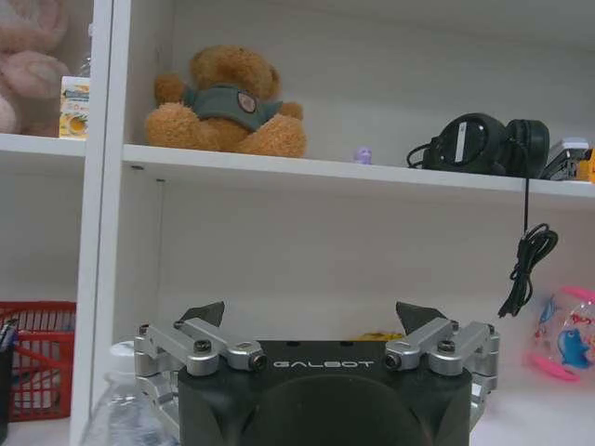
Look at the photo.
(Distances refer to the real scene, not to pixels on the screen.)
> How far off is the spot at pixel column 457, row 98 from the spot at pixel column 385, row 57?
0.169 meters
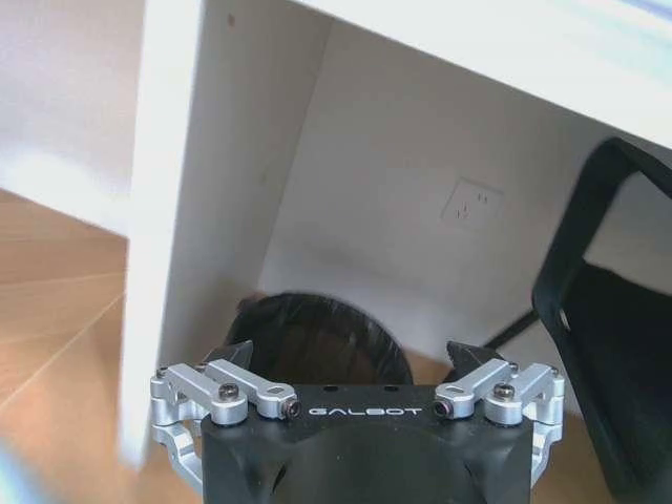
> How far off is the spot at pixel column 208, row 206 from the spot at pixel column 421, row 353?
0.670 meters
